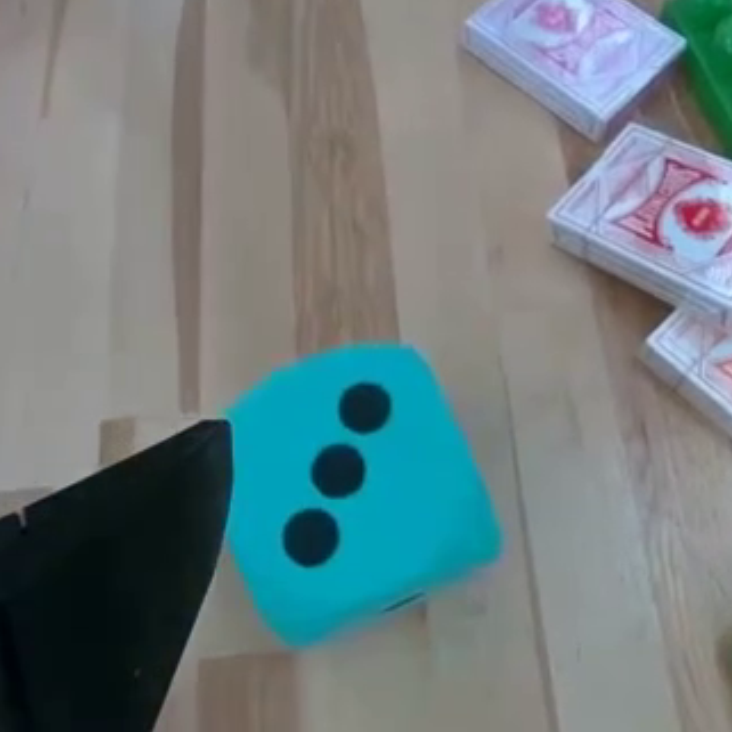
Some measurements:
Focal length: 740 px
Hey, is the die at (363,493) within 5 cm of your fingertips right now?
No
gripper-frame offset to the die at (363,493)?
Left by 3.3 cm / down by 7.1 cm / forward by 9.9 cm
